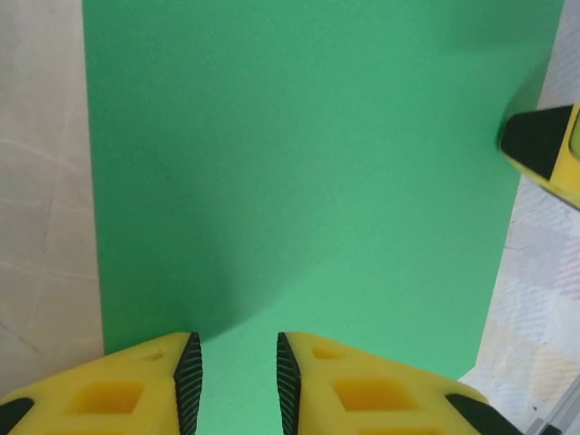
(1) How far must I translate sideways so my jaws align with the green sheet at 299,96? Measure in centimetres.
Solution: Right: 1.4 centimeters.
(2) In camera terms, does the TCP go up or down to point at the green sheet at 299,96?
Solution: Up.
